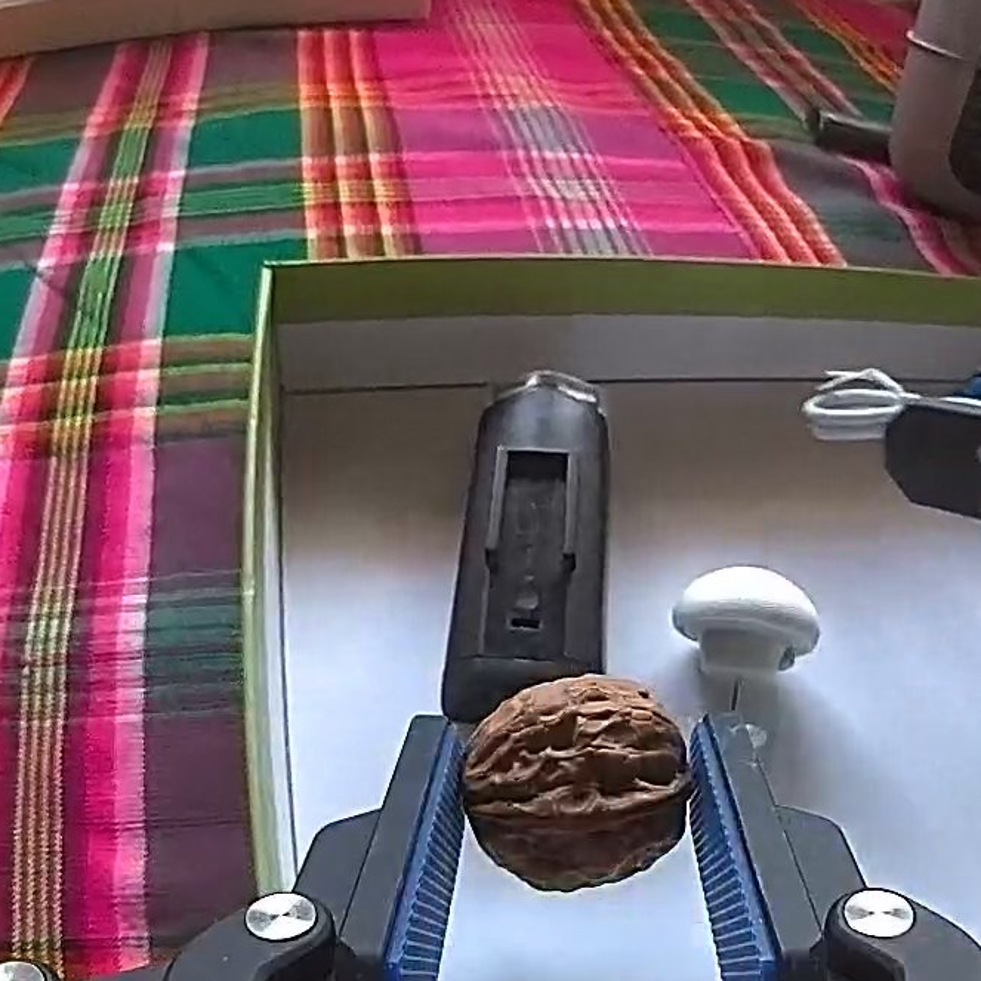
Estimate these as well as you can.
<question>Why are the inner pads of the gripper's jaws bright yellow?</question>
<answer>They aren't yellow; they're blue.</answer>
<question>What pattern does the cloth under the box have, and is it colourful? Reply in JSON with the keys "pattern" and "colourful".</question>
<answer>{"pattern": "checked", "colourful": true}</answer>
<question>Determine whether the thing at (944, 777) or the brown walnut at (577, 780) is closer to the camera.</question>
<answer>The brown walnut</answer>
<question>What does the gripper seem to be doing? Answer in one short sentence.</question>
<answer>It seems to be picking up or putting down a round, brown object over a shallow box.</answer>
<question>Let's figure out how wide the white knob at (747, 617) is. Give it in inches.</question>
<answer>Around 0.8 in</answer>
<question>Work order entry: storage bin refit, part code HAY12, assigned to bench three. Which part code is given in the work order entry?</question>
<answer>The part code is HAY12.</answer>
